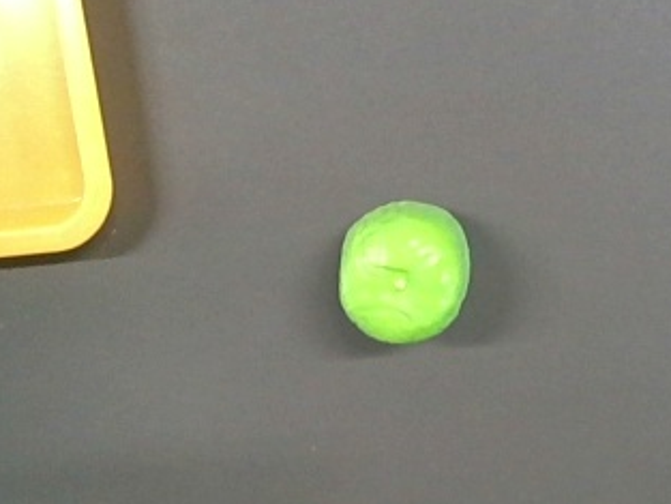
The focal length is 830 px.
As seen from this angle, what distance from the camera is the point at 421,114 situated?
46.3 cm

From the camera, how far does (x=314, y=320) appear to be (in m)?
0.487

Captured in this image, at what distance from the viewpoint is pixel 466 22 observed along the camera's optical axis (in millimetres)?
452

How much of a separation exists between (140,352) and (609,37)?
32.2 centimetres

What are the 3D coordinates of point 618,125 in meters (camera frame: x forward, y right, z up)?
(0.449, 0.157, 0.070)

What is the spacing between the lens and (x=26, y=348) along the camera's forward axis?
51.1 cm

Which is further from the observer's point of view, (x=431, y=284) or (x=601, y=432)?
(x=601, y=432)

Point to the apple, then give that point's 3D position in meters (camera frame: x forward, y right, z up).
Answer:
(406, 271), at (0.412, 0.036, -0.010)

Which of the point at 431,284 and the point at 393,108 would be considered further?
the point at 393,108

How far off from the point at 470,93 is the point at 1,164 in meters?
0.268

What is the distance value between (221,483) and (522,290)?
0.709 ft

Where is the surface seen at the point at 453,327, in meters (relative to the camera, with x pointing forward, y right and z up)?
(0.477, 0.069, -0.044)

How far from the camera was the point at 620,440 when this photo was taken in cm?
47.4

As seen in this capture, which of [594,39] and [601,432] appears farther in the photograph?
[601,432]

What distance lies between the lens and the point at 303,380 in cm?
49.3

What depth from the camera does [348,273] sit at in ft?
1.378

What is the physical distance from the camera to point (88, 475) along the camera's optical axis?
518 mm

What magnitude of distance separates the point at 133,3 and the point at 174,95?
0.173 ft
